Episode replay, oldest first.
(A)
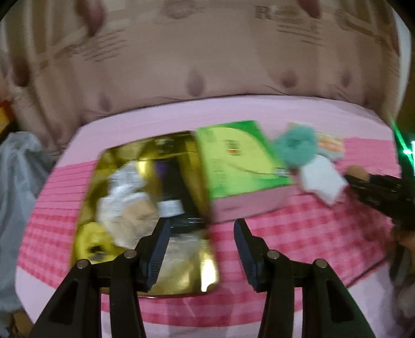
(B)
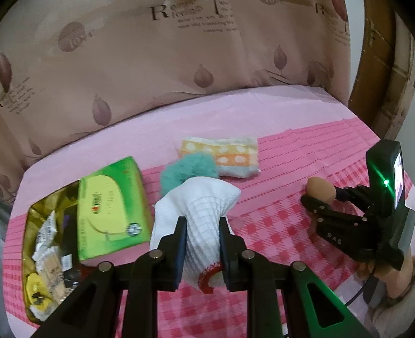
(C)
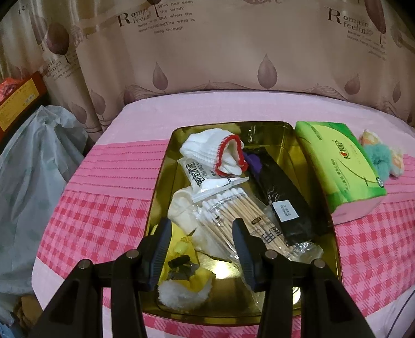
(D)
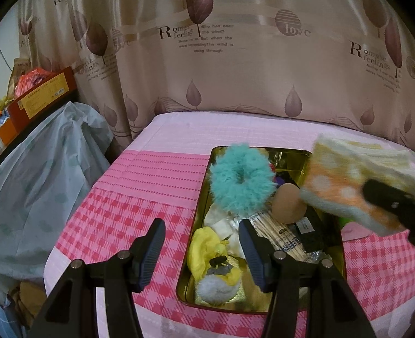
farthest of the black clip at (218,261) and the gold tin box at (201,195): the gold tin box
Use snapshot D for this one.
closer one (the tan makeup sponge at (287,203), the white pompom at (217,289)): the white pompom
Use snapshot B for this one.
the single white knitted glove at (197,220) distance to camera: 0.110 metres
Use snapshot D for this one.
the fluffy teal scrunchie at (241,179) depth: 0.189 metres
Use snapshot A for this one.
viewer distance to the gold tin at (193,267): 0.136 metres
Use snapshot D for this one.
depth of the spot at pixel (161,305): 0.144 metres
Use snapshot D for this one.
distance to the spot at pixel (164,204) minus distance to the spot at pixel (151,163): -0.085 metres
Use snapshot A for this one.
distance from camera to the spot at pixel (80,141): 0.397 metres
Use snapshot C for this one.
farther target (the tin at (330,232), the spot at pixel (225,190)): the spot at pixel (225,190)
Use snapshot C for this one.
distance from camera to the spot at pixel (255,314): 0.111 metres
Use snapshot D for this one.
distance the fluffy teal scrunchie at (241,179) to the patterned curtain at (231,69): 0.334 metres
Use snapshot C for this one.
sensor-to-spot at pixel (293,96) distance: 0.365 metres
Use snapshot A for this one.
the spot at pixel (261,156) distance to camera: 0.194 metres
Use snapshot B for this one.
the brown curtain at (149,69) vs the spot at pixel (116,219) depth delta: 0.175 metres
